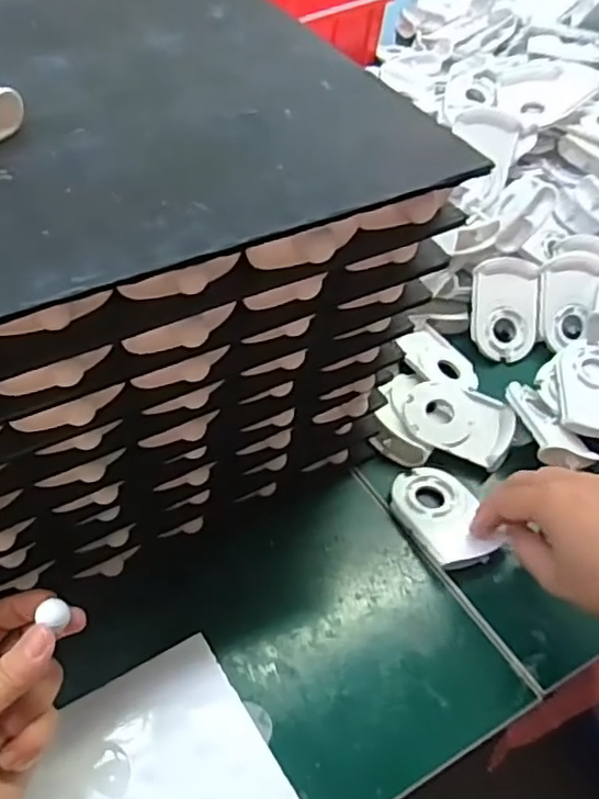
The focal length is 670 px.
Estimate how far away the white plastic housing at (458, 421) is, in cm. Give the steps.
Endpoints: (402, 403), (512, 443)
True size: about 9.1 cm
Size in the image = sqrt((512 - 402)^2 + (443 - 403)^2) = 117 px
Depth = focal length * true size / size in the image = 670 * 9.1 / 117 = 52.1 cm
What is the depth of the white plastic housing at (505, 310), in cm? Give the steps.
Endpoints: (508, 256), (502, 363)
True size: about 9.3 cm
Size in the image = sqrt((508 - 502)^2 + (363 - 256)^2) = 107 px
Depth = focal length * true size / size in the image = 670 * 9.3 / 107 = 58.2 cm
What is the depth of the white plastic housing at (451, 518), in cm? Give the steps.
Endpoints: (402, 473), (481, 563)
True size: about 8.5 cm
Size in the image = sqrt((481 - 402)^2 + (563 - 473)^2) = 120 px
Depth = focal length * true size / size in the image = 670 * 8.5 / 120 = 47.5 cm
